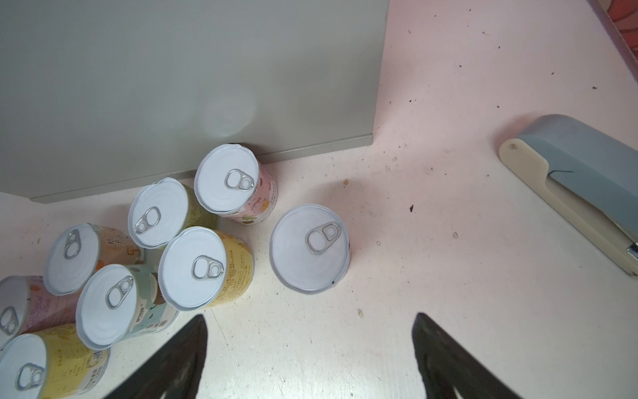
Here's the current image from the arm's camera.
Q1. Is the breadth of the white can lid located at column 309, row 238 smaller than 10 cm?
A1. yes

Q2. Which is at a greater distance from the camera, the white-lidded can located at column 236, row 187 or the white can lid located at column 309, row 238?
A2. The white-lidded can, I'd say.

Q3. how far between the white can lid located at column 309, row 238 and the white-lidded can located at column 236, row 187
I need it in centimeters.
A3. 9.3 cm or so.

